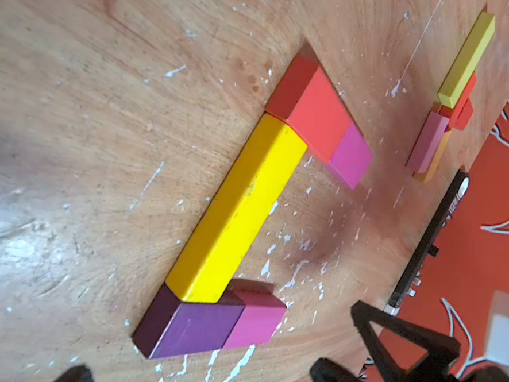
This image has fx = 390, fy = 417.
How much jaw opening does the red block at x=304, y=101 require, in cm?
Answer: 2.9cm
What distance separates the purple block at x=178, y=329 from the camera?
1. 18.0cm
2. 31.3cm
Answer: 1
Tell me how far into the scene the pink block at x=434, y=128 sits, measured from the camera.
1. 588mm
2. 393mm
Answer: 2
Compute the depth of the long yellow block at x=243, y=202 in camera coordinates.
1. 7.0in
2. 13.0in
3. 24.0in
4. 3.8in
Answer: 1
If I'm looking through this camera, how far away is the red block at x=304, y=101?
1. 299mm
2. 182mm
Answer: 2
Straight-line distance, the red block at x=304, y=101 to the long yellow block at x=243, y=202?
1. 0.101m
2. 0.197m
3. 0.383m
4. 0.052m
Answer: 4
